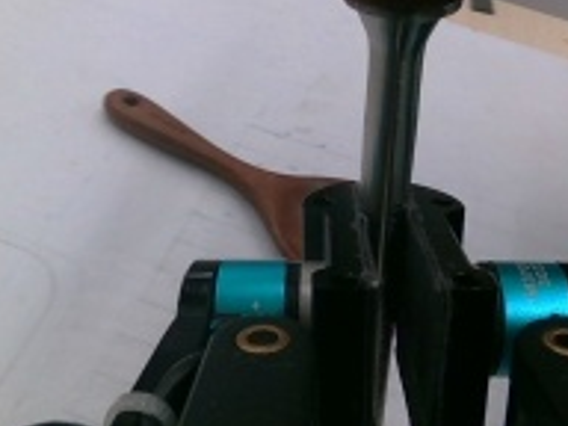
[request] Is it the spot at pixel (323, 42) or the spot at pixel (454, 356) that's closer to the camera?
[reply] the spot at pixel (454, 356)
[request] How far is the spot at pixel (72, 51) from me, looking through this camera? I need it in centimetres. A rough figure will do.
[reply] ~41 cm
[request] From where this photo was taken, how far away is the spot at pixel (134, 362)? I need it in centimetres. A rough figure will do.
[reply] ~27 cm
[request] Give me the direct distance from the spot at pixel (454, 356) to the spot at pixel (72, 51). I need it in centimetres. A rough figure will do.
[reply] ~39 cm
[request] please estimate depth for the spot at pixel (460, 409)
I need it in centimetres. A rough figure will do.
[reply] ~8 cm
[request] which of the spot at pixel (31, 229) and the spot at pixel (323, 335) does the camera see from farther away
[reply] the spot at pixel (31, 229)
